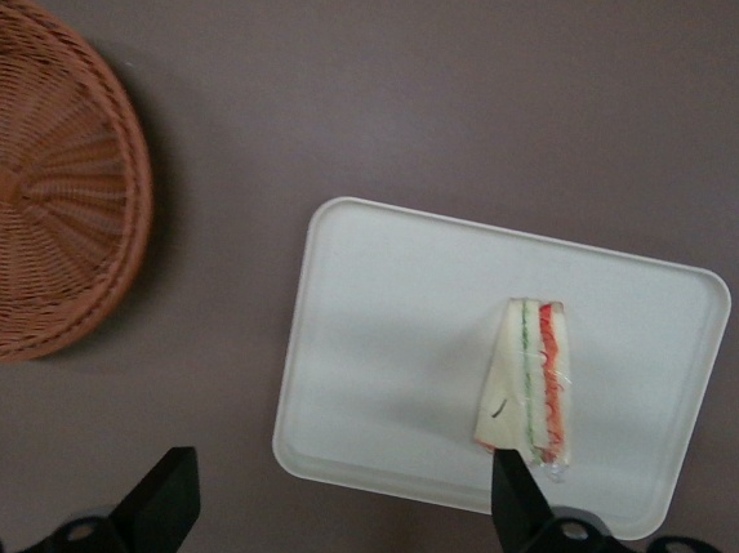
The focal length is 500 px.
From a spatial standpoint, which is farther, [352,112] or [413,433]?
[413,433]

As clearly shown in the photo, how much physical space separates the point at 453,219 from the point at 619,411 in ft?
0.776

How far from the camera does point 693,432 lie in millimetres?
449

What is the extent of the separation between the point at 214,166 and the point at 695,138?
416 mm

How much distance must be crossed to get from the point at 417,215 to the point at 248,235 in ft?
0.496

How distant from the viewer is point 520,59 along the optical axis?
423 millimetres

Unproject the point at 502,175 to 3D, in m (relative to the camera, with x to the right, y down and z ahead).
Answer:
(0.116, -0.087, 0.434)

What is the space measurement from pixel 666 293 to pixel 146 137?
0.479m

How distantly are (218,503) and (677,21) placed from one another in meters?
0.596

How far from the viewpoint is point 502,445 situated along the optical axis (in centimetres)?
44.9

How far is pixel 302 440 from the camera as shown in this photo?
470mm

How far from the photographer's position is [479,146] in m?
0.433

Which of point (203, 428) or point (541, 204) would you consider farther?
point (203, 428)

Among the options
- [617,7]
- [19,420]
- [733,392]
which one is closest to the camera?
[617,7]

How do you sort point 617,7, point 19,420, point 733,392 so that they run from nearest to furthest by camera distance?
point 617,7
point 733,392
point 19,420

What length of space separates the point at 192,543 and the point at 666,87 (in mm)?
607

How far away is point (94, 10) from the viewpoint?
1.432ft

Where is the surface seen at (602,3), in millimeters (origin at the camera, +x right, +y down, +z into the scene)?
(194, -227, 414)

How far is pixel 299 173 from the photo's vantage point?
0.444m

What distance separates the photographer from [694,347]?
1.440ft

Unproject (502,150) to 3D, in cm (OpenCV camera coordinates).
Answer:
(11.5, -10.9, 43.2)

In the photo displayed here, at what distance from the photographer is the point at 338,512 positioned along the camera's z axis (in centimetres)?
47.9

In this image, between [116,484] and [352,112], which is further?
[116,484]
